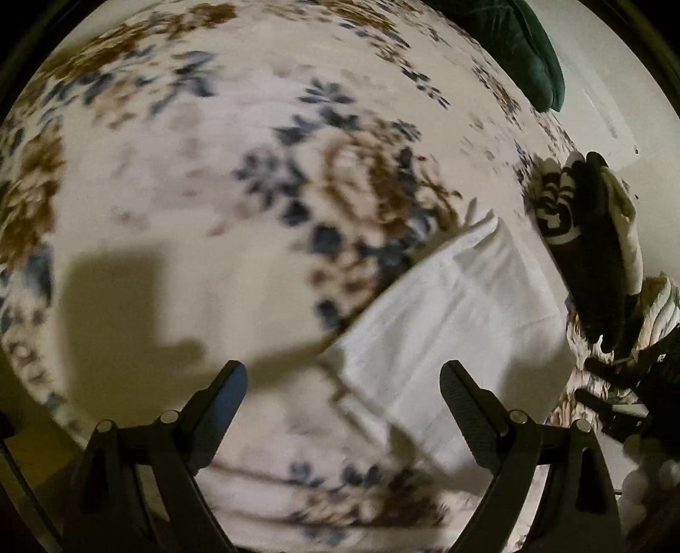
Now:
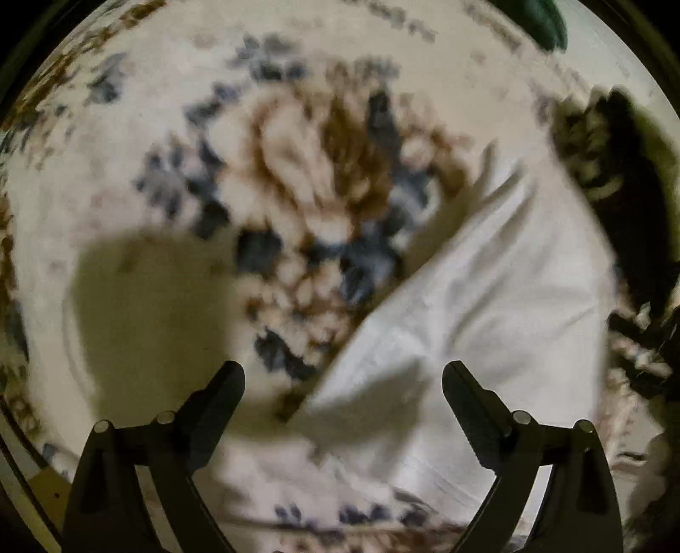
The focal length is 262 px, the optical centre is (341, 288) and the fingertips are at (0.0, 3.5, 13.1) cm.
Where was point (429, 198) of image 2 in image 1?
[431, 229]
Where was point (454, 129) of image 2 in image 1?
[450, 186]
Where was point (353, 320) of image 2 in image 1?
[375, 295]
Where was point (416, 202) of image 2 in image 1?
[423, 230]
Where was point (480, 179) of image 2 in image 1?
[463, 223]
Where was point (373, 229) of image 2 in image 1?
[396, 243]
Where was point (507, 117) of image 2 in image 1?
[491, 177]
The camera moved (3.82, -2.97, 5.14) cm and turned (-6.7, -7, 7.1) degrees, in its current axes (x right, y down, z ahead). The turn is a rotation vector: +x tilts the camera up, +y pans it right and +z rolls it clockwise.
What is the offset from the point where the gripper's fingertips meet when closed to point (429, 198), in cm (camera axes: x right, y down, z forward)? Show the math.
Match in image 1: (431, 229)
Lens distortion: small
With the camera's turn undone = (431, 229) rotated by (6.7, 7, -7.1) degrees = (462, 178)
Parallax in x = 462 - 429 = 33 px
Pixels from centre = 462 - 341 = 121 px
Depth = (focal length · move right - pixels from centre · move ahead) / parallax = (262 · 3.82 - 121 · 5.14) / 33 = (1000.84 - 621.94) / 33 = 378.9 / 33 = 11.5 cm
Right of the camera ≈ 4.2 cm
Down from the camera ≈ -4.3 cm
From the fingertips = (right, down, depth) - fingertips = (4.2, -4.3, 11.5) - (0.0, 3.5, 13.1) = (4.2, -7.8, -1.6) cm
Between the fingers? no
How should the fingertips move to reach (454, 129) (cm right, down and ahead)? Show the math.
Match in image 1: (450, 186)
Lens distortion: too large to triangulate
Depth by eye ≈ 13.3 cm
Right of the camera ≈ 7.2 cm
Down from the camera ≈ -10.1 cm
From the fingertips = (right, down, depth) - fingertips = (7.2, -10.1, 13.3) - (0.0, 3.5, 13.1) = (7.2, -13.6, 0.2) cm
Between the fingers? no
